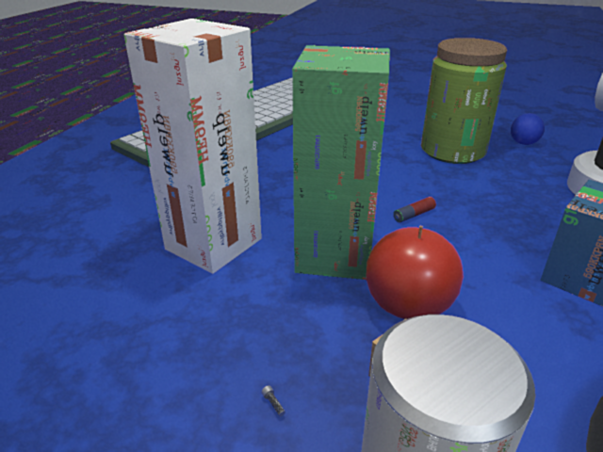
> Is the bolt at x=272, y=399 nearer the camera than the battery at x=414, y=209, or is it the reverse?
The bolt.
> What is the depth value of the ball at x=528, y=129, in cm?
65.3 cm.
> How far is the box at x=199, y=136 from me, looking through this camera, in cm?
37.4 cm.
> Camera-to-spot at x=410, y=271 range, in cm?
35.6 cm.
> depth from camera for the spot at x=441, y=54
Give it in cm.
58.2 cm.
> Please report the distance between the lens and the spot at x=602, y=220. Give it in cm.
38.0 cm.
> What distance is there between the bolt at x=272, y=399 and the box at x=199, y=136, in cm?
20.0 cm.
